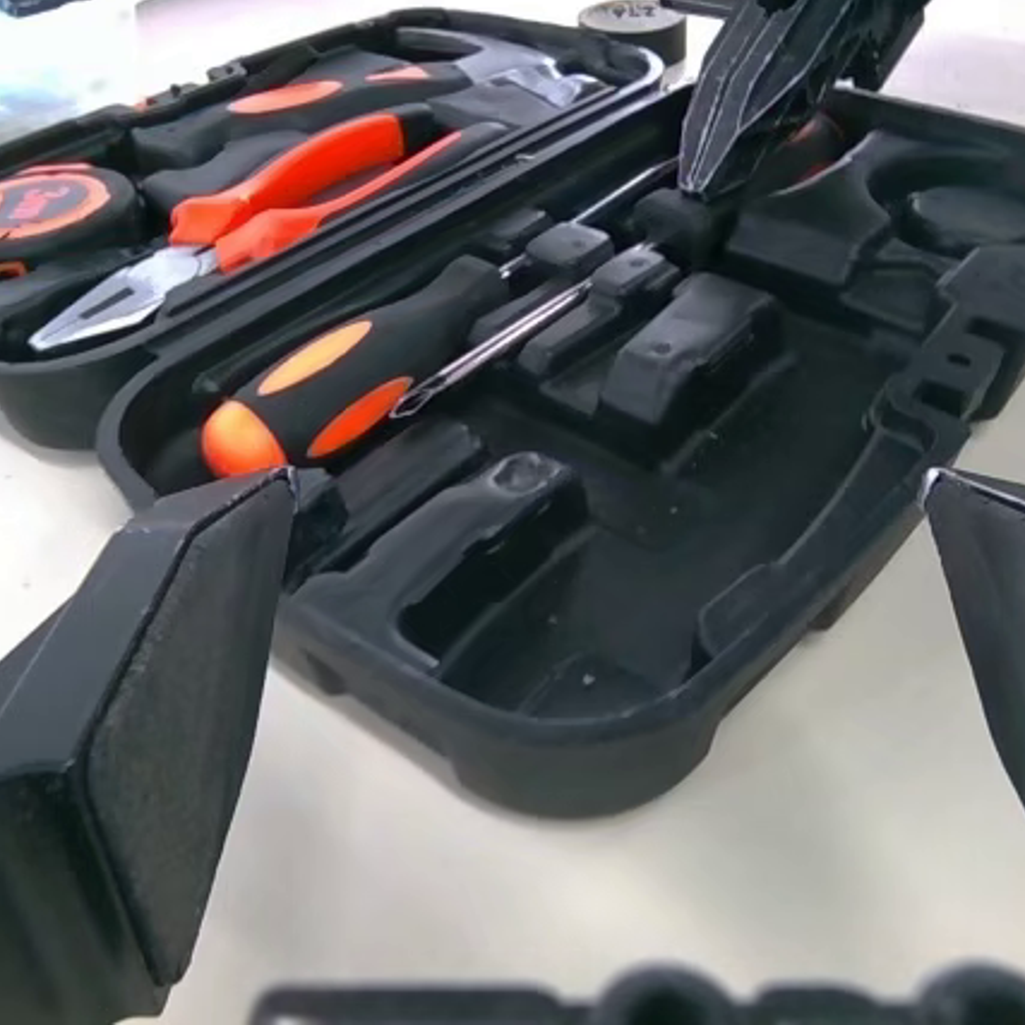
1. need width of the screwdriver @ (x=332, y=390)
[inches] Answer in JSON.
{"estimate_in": 0.9}
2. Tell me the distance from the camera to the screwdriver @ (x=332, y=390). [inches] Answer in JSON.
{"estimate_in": 7.9}
